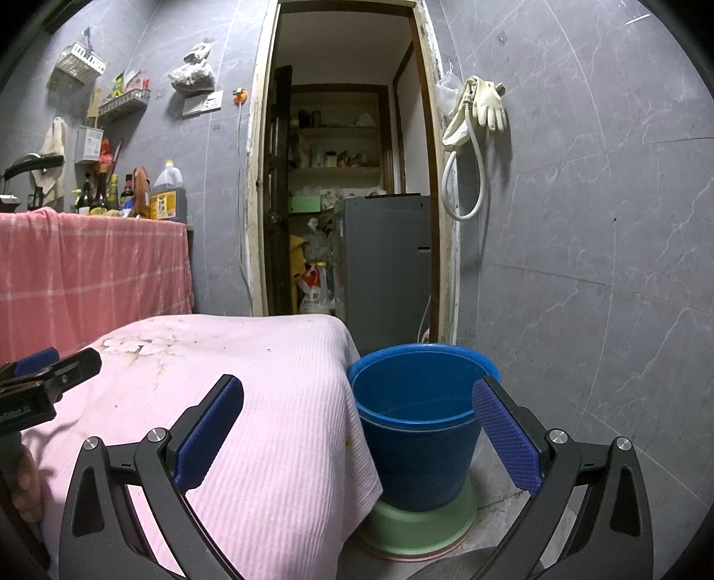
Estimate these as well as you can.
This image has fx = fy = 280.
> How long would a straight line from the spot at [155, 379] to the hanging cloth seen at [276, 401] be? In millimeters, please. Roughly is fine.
Approx. 143 mm
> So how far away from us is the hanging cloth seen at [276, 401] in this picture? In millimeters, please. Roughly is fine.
Approx. 231 mm
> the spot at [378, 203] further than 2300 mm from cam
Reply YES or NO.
NO
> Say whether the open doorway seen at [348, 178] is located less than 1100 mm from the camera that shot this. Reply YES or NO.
NO
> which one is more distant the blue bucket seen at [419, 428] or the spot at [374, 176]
The spot at [374, 176]
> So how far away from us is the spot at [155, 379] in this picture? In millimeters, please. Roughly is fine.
Approx. 229 mm
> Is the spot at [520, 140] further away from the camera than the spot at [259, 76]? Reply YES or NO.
NO
